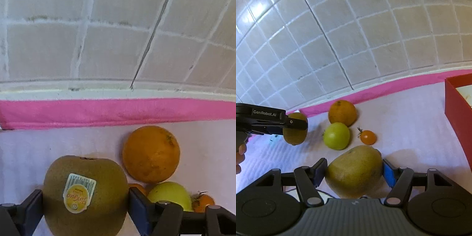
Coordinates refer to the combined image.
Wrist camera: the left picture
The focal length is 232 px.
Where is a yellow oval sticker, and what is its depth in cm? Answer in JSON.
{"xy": [86, 201], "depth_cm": 12.3}
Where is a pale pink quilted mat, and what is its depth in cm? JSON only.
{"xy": [10, 163], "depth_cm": 21.4}
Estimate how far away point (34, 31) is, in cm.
19.3
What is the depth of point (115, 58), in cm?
24.0
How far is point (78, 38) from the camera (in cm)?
21.1
